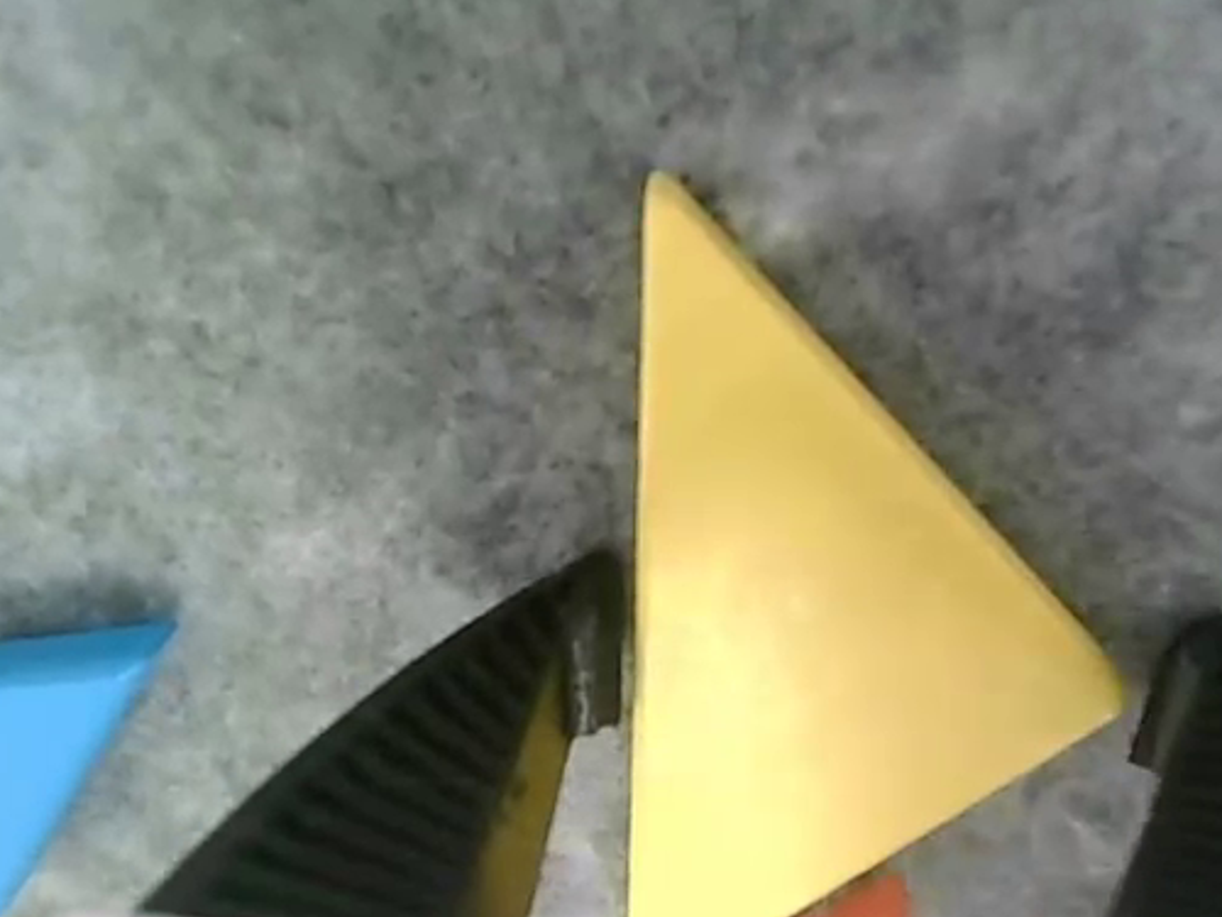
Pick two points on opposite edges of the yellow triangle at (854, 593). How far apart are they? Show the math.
True size: about 3.9 cm
Opposite edges: (638, 589), (1051, 598)
Size in the image = sqrt((1051 - 638)^2 + (598 - 589)^2) = 413 px
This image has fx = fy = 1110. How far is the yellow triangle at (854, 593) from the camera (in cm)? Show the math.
Depth = focal length * true size / size in the image = 1110 * 3.9 / 413 = 10.5 cm
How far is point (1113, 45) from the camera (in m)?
0.09
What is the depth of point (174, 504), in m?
0.12
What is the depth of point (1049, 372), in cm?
10.3
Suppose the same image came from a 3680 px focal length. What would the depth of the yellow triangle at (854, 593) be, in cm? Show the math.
Depth = focal length * true size / size in the image = 3680 * 3.9 / 413 = 34.8 cm
